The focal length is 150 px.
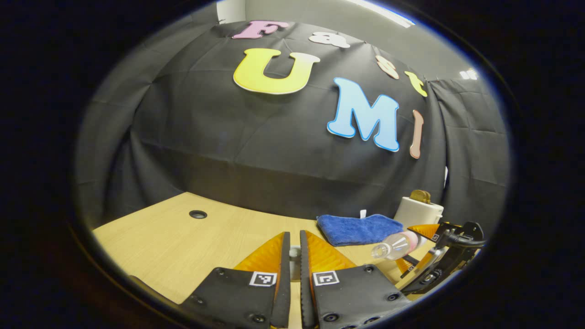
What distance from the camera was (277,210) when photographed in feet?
1.76

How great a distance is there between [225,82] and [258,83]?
0.486 ft

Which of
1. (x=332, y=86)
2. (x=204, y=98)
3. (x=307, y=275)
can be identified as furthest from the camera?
(x=332, y=86)

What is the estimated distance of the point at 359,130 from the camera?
536mm

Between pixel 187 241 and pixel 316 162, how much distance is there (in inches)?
19.24

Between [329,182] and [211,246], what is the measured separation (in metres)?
0.45

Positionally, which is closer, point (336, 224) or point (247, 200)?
point (336, 224)

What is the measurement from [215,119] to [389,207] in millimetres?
886

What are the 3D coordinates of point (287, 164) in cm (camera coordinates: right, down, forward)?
(-1.9, -1.9, 51.3)

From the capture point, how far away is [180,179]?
48.0 cm

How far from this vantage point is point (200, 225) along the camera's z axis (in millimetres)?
310

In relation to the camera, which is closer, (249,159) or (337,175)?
(249,159)

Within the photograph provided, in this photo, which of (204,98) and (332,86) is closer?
(204,98)

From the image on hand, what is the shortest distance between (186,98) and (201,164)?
348mm

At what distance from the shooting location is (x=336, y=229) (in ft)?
1.33

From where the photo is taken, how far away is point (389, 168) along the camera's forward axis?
561 millimetres

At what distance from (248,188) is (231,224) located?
0.567 ft

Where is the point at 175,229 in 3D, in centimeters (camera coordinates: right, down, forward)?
(-28.5, 16.8, 24.0)

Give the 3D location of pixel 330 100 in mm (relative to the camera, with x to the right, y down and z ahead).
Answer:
(155, -319, 522)

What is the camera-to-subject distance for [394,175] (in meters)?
0.57

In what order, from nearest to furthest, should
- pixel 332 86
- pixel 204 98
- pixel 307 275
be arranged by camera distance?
1. pixel 307 275
2. pixel 204 98
3. pixel 332 86

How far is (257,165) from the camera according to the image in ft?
1.64

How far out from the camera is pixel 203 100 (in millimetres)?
447
